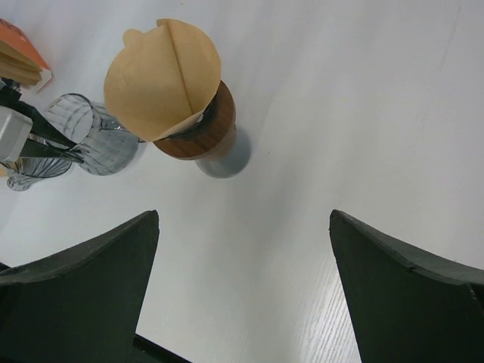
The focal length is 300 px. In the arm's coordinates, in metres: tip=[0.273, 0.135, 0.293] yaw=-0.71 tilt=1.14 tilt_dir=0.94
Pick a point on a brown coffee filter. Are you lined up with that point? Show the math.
Brown coffee filter: at (162, 81)
Where the gripper would land if lowered vertically: (282, 241)
Error right in the picture ≈ -0.095 m
Error up in the picture ≈ 0.145 m
Picture right, in the arm's axes = (cos(yaw), sin(yaw)) = (cos(-0.71), sin(-0.71)) = (0.758, -0.652)
Picture up, in the arm's axes = (-sin(yaw), cos(yaw)) = (0.652, 0.758)
Move = error right × picture right + error up × picture up = -0.095 × (0.758, -0.652) + 0.145 × (0.652, 0.758) = (0.023, 0.172) m
Goal = tip + move = (0.273, 0.135) + (0.023, 0.172) = (0.296, 0.307) m
Distance to move = √(0.023² + 0.172²) = 0.174 m
Lined up (within 0.02 m)? 0.174 ≥ 0.02, so no
